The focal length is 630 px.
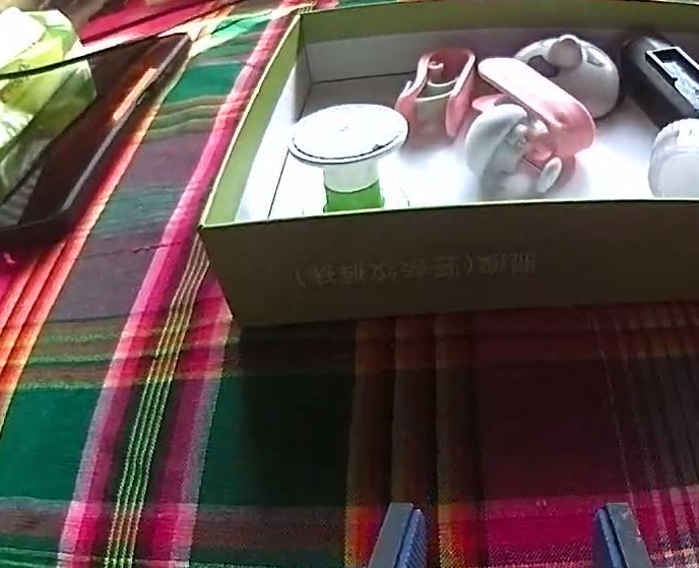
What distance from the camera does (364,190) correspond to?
0.179 metres

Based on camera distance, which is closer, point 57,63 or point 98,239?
point 98,239

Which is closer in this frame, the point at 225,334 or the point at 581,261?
the point at 581,261

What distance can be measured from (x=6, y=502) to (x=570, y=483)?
15.0 centimetres

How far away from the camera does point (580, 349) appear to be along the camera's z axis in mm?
149

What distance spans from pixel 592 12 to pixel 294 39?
0.123 metres

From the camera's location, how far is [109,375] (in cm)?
17.4

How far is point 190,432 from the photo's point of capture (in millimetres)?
155

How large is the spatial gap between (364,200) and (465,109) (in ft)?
0.226

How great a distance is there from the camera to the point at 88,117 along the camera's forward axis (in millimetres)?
290

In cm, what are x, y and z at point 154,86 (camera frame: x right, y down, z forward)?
(-10.3, -10.1, 30.1)

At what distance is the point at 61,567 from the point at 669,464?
0.149m

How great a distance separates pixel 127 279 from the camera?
0.666 feet

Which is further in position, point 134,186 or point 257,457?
point 134,186

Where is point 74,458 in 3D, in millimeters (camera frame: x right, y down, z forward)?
(-78, 44, 156)

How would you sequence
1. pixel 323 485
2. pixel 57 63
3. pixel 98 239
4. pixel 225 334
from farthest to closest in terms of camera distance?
pixel 57 63, pixel 98 239, pixel 225 334, pixel 323 485

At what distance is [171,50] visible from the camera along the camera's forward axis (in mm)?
313

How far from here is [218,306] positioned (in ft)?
0.600

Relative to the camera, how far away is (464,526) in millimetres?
123

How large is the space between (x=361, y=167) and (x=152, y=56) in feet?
0.690

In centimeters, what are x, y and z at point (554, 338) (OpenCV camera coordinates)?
(5.2, 1.4, 15.3)

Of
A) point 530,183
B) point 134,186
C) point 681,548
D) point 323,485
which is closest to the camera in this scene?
point 681,548

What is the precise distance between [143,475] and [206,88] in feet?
0.668
